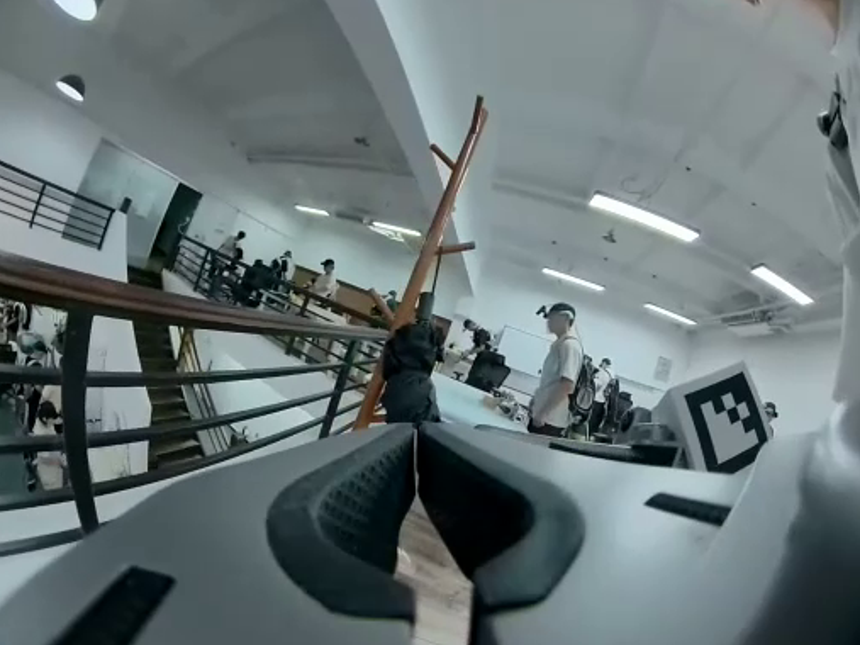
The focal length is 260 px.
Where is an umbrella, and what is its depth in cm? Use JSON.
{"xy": [411, 375], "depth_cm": 48.9}
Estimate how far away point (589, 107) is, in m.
1.944
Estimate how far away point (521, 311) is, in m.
5.933
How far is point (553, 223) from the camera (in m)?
4.263
